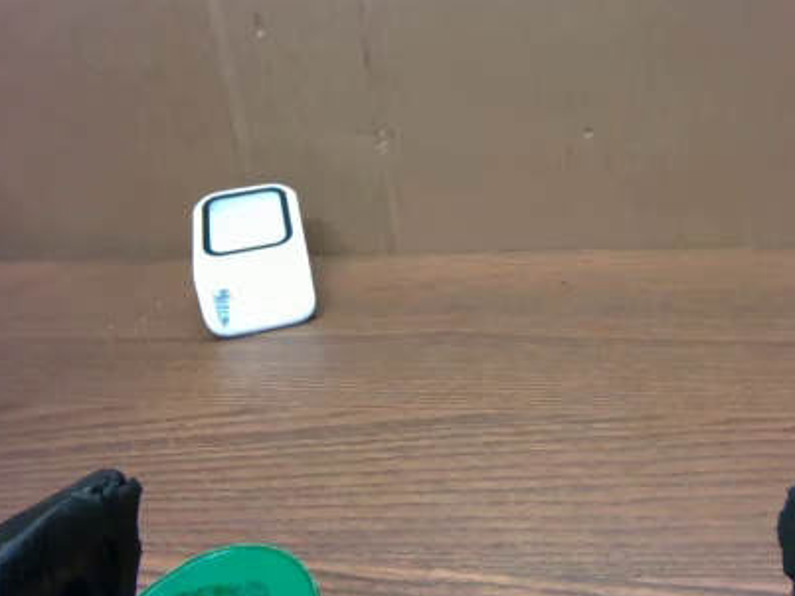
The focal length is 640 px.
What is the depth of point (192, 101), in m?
0.619
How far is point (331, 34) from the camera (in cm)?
57.2
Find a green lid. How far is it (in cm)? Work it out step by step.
Pixel: (242, 589)
Endpoints: (151, 587), (315, 587)
Apparent span = 315 - 151 = 164 px
Real span ≈ 5.5 cm
Distance from the camera = focal length · real span / apparent span = 640 · 5.5 / 164 = 21.5 cm
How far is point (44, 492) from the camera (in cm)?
37.4
